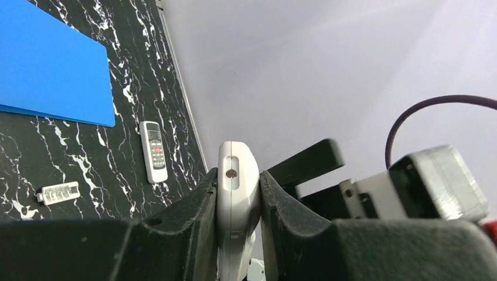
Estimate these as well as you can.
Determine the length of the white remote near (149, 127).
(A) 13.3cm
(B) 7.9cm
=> A
